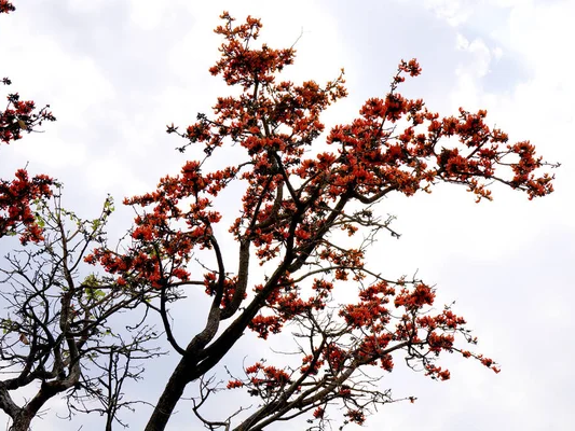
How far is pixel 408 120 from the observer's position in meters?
9.09

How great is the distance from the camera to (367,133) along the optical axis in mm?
8272

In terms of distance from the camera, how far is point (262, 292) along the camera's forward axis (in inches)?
319

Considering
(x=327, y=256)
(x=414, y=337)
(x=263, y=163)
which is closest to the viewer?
(x=263, y=163)

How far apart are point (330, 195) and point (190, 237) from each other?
2.51m

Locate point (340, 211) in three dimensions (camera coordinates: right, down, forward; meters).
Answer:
(0.86, -0.06, 8.76)

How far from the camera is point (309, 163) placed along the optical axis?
8176mm

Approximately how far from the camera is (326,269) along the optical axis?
27.7 ft

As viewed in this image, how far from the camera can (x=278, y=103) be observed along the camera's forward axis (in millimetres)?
9866

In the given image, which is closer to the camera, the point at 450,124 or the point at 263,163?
the point at 263,163

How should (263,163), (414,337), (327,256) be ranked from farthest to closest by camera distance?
1. (327,256)
2. (414,337)
3. (263,163)

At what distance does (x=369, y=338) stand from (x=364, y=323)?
0.94m

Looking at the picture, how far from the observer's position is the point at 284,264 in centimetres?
788

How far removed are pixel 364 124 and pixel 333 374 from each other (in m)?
3.80

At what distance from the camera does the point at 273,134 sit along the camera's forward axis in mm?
9138

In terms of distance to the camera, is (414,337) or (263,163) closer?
(263,163)

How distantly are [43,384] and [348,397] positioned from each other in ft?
14.0

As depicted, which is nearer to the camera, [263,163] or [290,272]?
[263,163]

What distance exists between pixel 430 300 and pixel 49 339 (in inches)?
215

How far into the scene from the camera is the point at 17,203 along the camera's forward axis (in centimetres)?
984

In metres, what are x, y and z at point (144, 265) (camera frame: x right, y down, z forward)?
(-2.19, 0.76, 8.14)

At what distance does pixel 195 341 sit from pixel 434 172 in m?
4.63

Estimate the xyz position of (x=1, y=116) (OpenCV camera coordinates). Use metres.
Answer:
(-5.42, -1.87, 10.09)
